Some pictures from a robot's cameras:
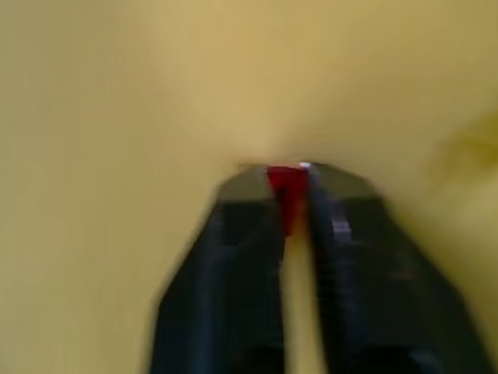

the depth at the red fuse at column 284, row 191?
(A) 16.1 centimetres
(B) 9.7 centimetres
(B) 9.7 centimetres
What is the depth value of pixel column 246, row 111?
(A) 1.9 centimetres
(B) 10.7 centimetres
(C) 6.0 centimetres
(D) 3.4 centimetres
(B) 10.7 centimetres
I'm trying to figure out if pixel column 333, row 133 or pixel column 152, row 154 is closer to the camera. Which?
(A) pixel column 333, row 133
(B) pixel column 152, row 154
(A) pixel column 333, row 133
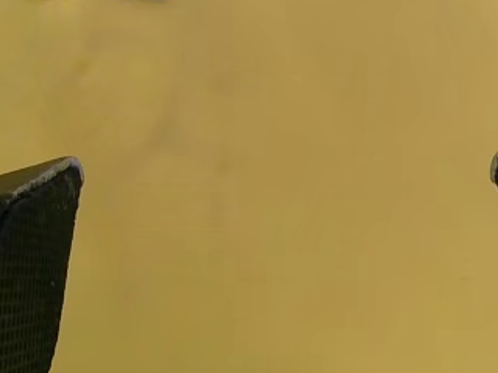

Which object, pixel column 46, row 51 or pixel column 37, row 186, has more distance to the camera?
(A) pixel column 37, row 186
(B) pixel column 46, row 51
(B) pixel column 46, row 51
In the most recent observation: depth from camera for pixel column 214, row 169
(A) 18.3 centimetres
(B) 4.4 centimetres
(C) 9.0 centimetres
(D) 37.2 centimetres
(A) 18.3 centimetres
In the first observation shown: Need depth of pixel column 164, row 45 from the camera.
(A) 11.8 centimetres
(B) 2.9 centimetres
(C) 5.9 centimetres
(A) 11.8 centimetres
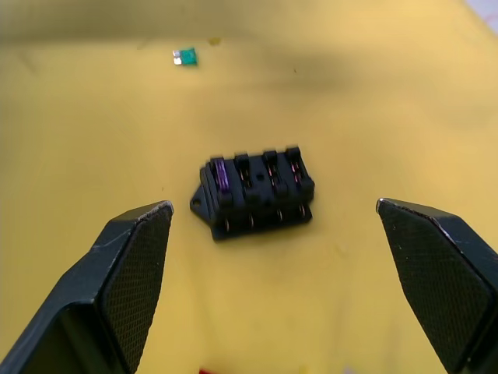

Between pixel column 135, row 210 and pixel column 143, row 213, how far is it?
0.6 centimetres
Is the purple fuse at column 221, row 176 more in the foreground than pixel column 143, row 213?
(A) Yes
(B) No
(B) No
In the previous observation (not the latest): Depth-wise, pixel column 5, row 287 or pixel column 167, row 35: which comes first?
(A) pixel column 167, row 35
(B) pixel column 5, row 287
(B) pixel column 5, row 287
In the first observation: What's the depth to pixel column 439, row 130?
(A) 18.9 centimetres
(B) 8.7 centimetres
(B) 8.7 centimetres
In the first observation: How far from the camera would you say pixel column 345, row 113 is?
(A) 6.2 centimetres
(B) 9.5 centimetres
(B) 9.5 centimetres
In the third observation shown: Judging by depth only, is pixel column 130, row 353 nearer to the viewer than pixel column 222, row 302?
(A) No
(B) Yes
(B) Yes
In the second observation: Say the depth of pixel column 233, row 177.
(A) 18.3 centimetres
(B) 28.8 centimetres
(A) 18.3 centimetres
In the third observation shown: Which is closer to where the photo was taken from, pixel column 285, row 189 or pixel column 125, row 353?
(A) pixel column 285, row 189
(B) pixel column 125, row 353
(B) pixel column 125, row 353
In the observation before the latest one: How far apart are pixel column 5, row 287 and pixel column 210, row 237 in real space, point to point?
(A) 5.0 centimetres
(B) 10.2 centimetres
(B) 10.2 centimetres
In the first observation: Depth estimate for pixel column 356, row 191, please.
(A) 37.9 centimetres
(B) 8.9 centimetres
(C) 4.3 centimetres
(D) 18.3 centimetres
(B) 8.9 centimetres
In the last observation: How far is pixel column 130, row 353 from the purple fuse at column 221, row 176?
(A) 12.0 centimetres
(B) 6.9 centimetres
(A) 12.0 centimetres
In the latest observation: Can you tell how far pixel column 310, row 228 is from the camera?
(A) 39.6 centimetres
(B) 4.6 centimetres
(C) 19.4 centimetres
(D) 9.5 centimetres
(C) 19.4 centimetres
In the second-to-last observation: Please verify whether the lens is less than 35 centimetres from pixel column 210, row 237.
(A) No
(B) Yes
(B) Yes
